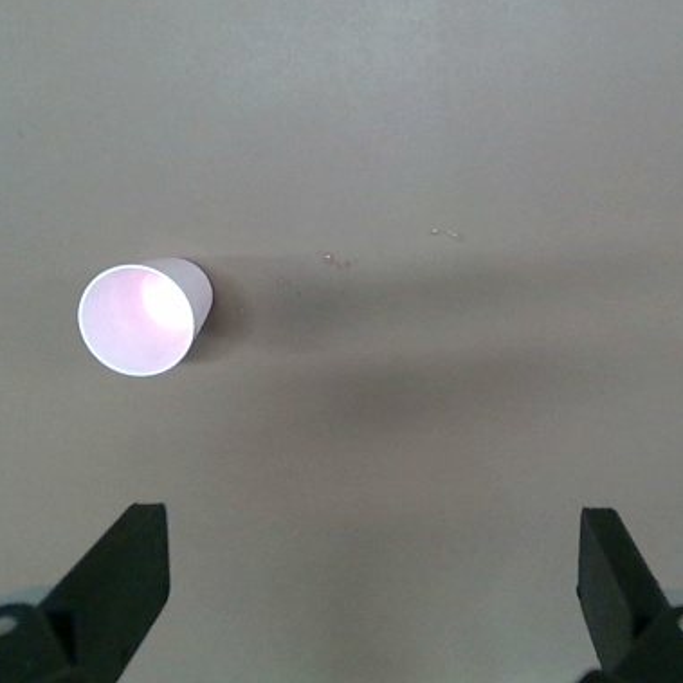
> Question for the scene: gripper goes 11 in ahead in its facing direction — is the cup located at [141, 314] still beyond it?
A: No B: Yes
B
> So is the cup located at [141, 314] left of the fingers, or right of them?
A: left B: right
A
